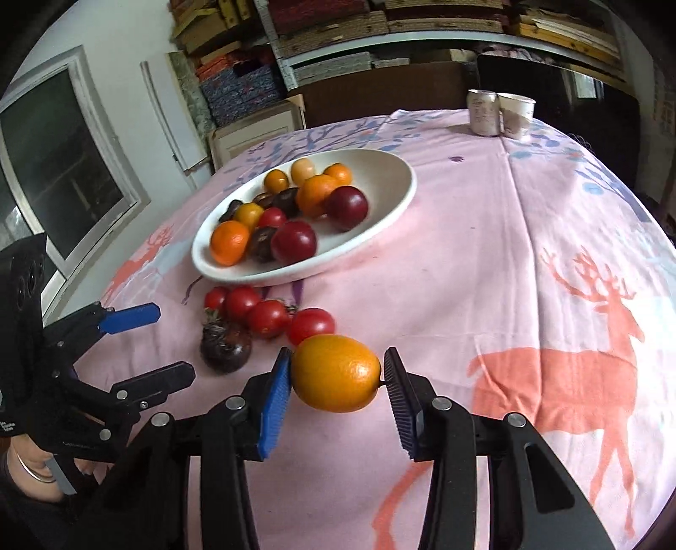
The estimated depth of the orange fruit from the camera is 100 mm.
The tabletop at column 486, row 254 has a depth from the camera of 187 mm.
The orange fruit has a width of 38 mm.
